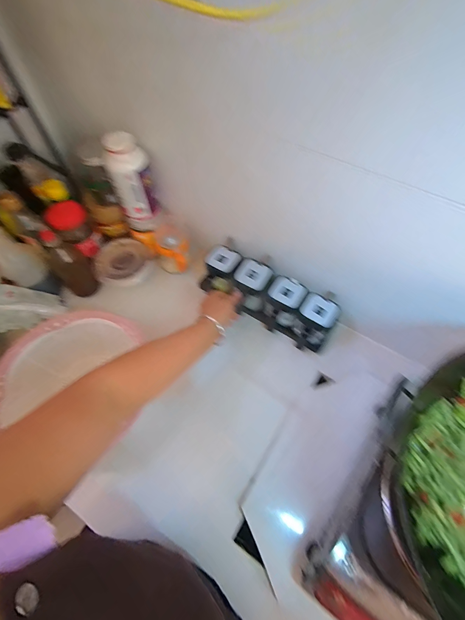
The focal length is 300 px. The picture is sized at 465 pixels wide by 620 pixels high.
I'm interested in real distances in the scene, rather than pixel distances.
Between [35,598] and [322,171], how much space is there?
0.867 meters

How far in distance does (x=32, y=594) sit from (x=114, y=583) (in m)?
0.101

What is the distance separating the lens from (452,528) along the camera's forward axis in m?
0.341

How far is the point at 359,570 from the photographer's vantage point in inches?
15.44

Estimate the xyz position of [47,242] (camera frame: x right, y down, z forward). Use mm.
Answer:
(-368, -135, 591)

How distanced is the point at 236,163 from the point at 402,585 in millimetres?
801

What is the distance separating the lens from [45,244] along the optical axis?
0.593m

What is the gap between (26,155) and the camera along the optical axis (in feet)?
2.275

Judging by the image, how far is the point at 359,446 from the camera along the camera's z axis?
0.542m

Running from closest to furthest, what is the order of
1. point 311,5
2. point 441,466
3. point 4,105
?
1. point 441,466
2. point 4,105
3. point 311,5

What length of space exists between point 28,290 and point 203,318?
1.329ft

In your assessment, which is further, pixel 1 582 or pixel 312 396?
pixel 312 396

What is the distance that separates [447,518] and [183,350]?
0.400 metres

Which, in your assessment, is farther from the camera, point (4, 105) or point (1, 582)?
point (4, 105)

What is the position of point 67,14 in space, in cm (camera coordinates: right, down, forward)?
(-30.8, -55.1, 55.3)

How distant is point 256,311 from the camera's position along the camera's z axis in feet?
2.201

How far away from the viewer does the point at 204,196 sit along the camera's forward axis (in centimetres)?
72.8

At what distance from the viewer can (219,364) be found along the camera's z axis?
0.665 metres

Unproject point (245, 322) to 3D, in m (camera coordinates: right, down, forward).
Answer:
(0.028, 0.027, 0.668)

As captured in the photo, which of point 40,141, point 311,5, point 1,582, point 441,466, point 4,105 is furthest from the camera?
point 40,141

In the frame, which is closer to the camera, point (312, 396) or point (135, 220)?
point (312, 396)

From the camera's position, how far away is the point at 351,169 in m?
0.764

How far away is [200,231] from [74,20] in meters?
0.452
